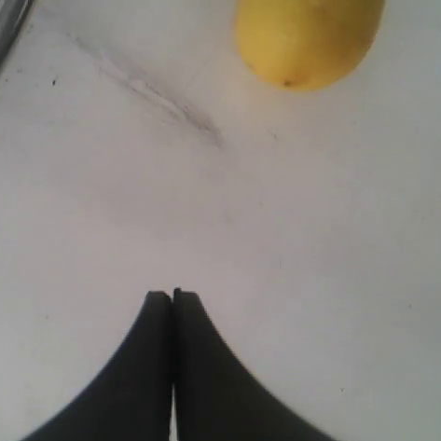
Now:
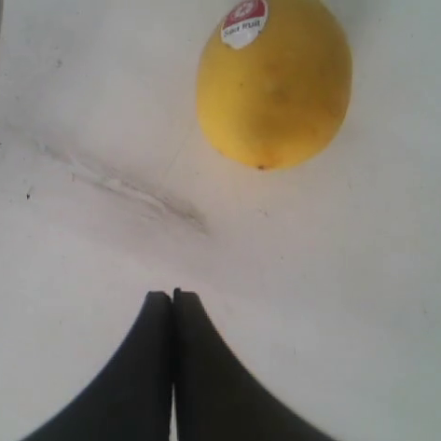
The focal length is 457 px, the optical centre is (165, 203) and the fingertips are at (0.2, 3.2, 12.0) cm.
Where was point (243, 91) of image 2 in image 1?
[290, 3]
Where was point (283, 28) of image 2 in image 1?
out of view
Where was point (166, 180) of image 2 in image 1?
[189, 89]
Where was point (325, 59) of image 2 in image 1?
out of view
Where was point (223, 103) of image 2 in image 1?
[266, 14]
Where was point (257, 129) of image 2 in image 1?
[295, 43]
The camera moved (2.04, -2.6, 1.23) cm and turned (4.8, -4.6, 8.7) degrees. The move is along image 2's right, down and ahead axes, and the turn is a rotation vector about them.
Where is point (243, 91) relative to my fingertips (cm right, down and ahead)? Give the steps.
In image 1: (290, 3)
Lens distortion: small
Corrected for the turn = (290, 3) rotated by (-4.8, 4.6, -8.7) degrees = (296, 24)
Disparity in y = 24 - 91 = -67 px
Pixels from centre = 24 - 203 = -179 px
Depth = (focal length * move down - pixels from centre * move ahead) / disparity = (457 * (-2.6) - (-179) * 1.23) / (-67) = (-1188.2 - (-220.17)) / (-67) = -968.03 / (-67) = 14.4 cm
Right of the camera = (x - centre x) * depth / focal length = (243 - 165) * 14.4 / 457 = 2.5 cm
Down from the camera = (y - centre y) * depth / focal length = (91 - 203) * 14.4 / 457 = -3.5 cm
From the fingertips = (right, down, depth) - fingertips = (2.5, -3.5, 14.4) - (0.2, 3.2, 12.0) = (2.3, -6.7, 2.4) cm
Would the fingertips close on that exact spot? no
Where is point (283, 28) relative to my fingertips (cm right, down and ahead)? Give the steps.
In image 1: out of view, so can't triangulate
Depth by eye ~ 14.6 cm
Right of the camera = (x - centre x) * depth / focal length = (283 - 165) * 14.6 / 457 = 3.8 cm
Down from the camera = (y - centre y) * depth / focal length = (28 - 203) * 14.6 / 457 = -5.6 cm
From the fingertips = (right, down, depth) - fingertips = (3.8, -5.6, 14.6) - (0.2, 3.2, 12.0) = (3.6, -8.8, 2.6) cm
Would the fingertips close on that exact spot? no
